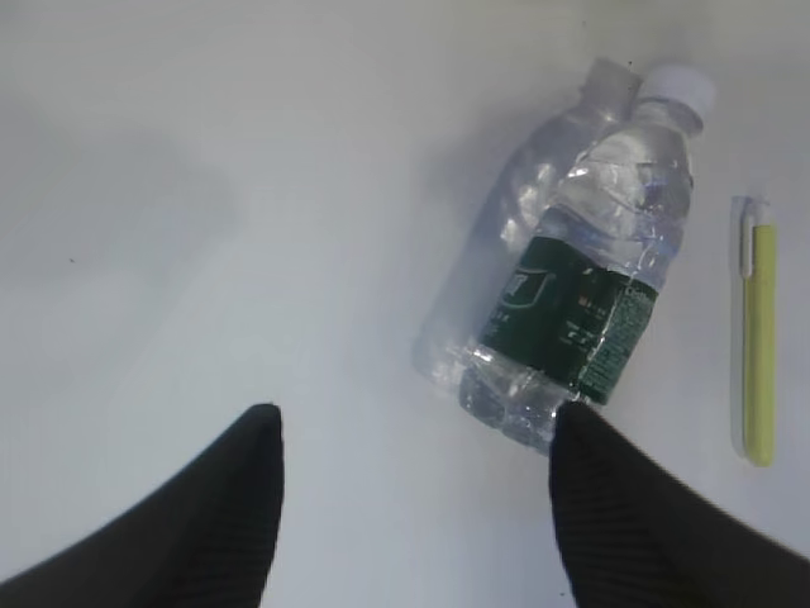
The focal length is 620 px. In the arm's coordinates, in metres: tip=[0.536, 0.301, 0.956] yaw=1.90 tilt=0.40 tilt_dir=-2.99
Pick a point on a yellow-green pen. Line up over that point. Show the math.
Yellow-green pen: at (757, 335)
Going straight down, the gripper lands at: (382, 357)
Offset right in the image ≈ 0.183 m
Offset up in the image ≈ 0.013 m
Image right, in the arm's axes = (cos(yaw), sin(yaw)) = (cos(1.90), sin(1.90)) = (-0.323, 0.946)
Image up, in the arm's axes = (-sin(yaw), cos(yaw)) = (-0.946, -0.323)
Move = offset right × image right + offset up × image up = 0.183 × (-0.323, 0.946) + 0.013 × (-0.946, -0.323) = (-0.071, 0.169) m
Target = tip + move = (0.536, 0.301) + (-0.071, 0.169) = (0.465, 0.470) m
Length of the move = √((-0.071)² + 0.169²) = 0.183 m
Lined up before moving (within 0.02 m)? 0.183 ≥ 0.02, so no
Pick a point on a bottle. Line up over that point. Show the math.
Bottle: at (589, 278)
Going straight down, the gripper lands at: (382, 357)
Offset right in the image ≈ 0.081 m
Offset up in the image ≈ 0.038 m
Image right, in the arm's axes = (cos(yaw), sin(yaw)) = (cos(1.90), sin(1.90)) = (-0.323, 0.946)
Image up, in the arm's axes = (-sin(yaw), cos(yaw)) = (-0.946, -0.323)
Move = offset right × image right + offset up × image up = 0.081 × (-0.323, 0.946) + 0.038 × (-0.946, -0.323) = (-0.062, 0.064) m
Target = tip + move = (0.536, 0.301) + (-0.062, 0.064) = (0.474, 0.365) m
Length of the move = √((-0.062)² + 0.064²) = 0.089 m
Lined up before moving (within 0.02 m)? 0.089 ≥ 0.02, so no
